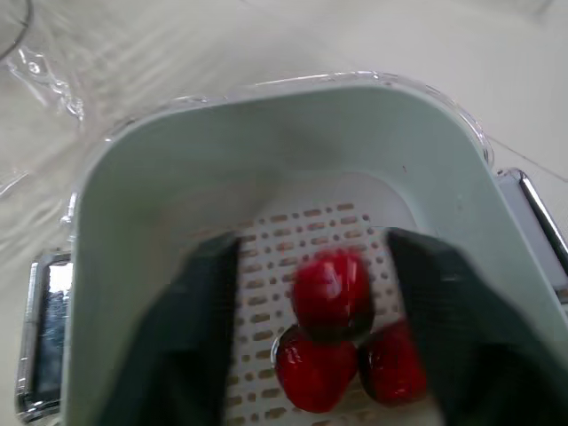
Looking at this photo, is the surface at (349, 365) or the surface at (233, 247) farther from where the picture was taken? Answer: the surface at (349, 365)
Looking at this photo, is the surface at (348, 308) or the surface at (389, 15) farther from where the picture was taken? Answer: the surface at (389, 15)
Looking at this photo, is the surface at (74, 319) or the surface at (120, 156) farther from where the picture was taken? Answer: the surface at (120, 156)
Say whether the surface at (139, 63) is located less than 50 centimeters from the camera that shot this. Answer: yes
Can you estimate how far the surface at (348, 308) is from the surface at (120, 156)? Answer: 9.6 centimeters
Checking: how far is the surface at (389, 15) from the surface at (139, 63)? Answer: 19.0 centimeters
how far apart the surface at (233, 247) and the surface at (349, 365) Answer: 6.5 centimeters
